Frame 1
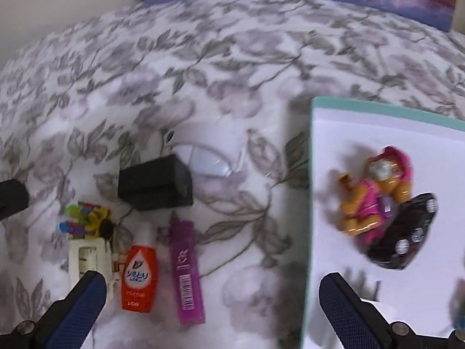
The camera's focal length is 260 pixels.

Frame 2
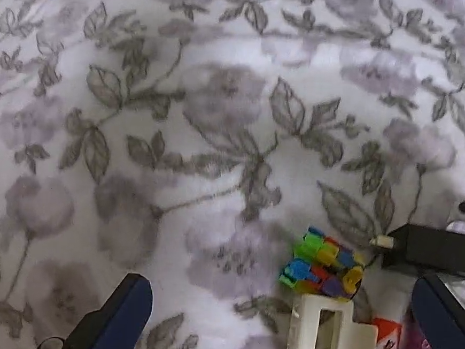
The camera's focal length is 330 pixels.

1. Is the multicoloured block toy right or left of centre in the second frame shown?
Right.
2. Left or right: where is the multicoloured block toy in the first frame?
Left.
